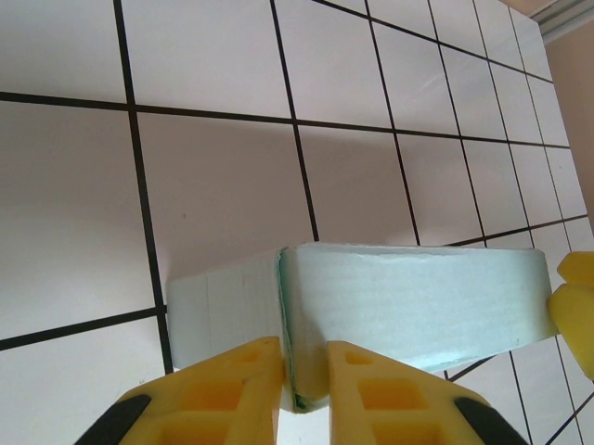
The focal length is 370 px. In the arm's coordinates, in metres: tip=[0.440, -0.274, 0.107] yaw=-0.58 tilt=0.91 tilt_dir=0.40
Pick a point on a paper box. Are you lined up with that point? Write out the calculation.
Paper box: pixel (409, 301)
Spot straight below the gripper: (300, 358)
Offset right in the image ≈ 0.039 m
Offset up in the image ≈ 0.015 m
Image right, in the arm's axes = (cos(yaw), sin(yaw)) = (cos(-0.58), sin(-0.58)) = (0.836, -0.548)
Image up, in the arm's axes = (-sin(yaw), cos(yaw)) = (0.548, 0.836)
Move = offset right × image right + offset up × image up = 0.039 × (0.836, -0.548) + 0.015 × (0.548, 0.836) = (0.041, -0.009) m
Goal = tip + move = (0.440, -0.274) + (0.041, -0.009) = (0.481, -0.283) m
Distance to move = √(0.041² + (-0.009)²) = 0.042 m
Lined up (within 0.02 m)? 0.042 ≥ 0.02, so no
